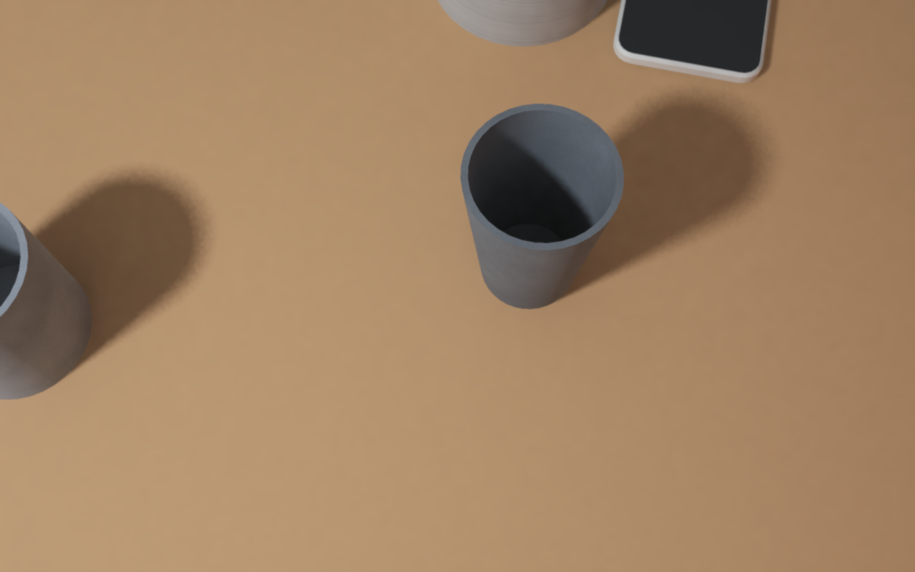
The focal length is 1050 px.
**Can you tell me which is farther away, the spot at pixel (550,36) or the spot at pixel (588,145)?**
The spot at pixel (550,36)

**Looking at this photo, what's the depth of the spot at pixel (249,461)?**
0.474 metres

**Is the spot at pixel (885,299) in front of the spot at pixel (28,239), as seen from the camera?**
No

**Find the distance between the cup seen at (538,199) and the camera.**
0.490 metres

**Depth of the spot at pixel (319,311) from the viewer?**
0.499 metres

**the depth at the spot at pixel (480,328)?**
0.496 metres

